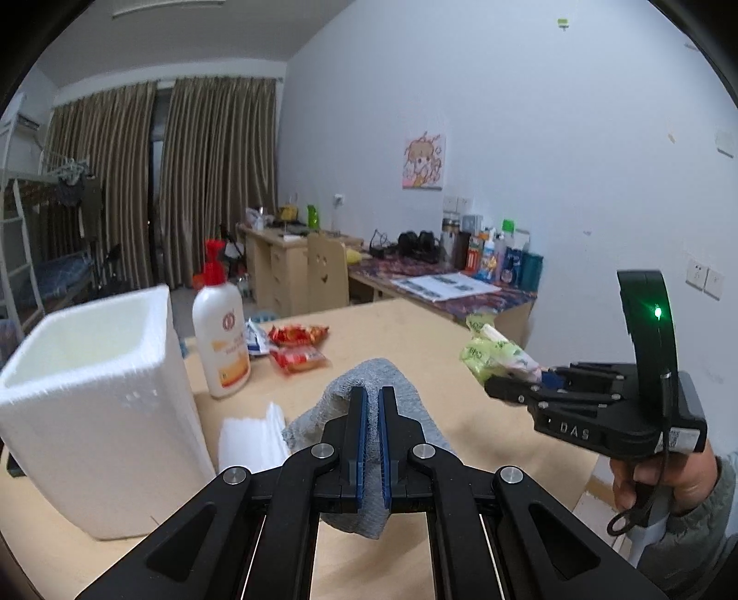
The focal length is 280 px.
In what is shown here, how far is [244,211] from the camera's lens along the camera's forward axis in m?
3.056

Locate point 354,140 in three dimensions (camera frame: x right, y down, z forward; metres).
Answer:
(-0.123, -1.291, 1.737)

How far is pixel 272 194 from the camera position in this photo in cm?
316.5

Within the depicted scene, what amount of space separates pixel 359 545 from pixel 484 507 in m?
0.177

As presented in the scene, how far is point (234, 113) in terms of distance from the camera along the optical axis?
2450 millimetres

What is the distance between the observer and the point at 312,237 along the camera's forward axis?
112.8 centimetres

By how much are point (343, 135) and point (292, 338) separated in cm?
199.8

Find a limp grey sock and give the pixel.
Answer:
[369,383]

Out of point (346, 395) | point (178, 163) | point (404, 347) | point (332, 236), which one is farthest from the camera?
point (178, 163)

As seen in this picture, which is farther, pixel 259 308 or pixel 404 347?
pixel 259 308

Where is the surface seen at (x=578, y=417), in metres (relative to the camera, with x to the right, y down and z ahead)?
(0.118, 0.055, 0.124)

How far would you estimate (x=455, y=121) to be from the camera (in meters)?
1.074

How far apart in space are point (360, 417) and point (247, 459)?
0.698ft

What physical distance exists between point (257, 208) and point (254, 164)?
574mm

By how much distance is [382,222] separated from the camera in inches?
66.02

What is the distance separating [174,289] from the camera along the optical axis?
284.4cm

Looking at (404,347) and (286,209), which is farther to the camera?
(286,209)

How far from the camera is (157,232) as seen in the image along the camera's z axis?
8.551 feet
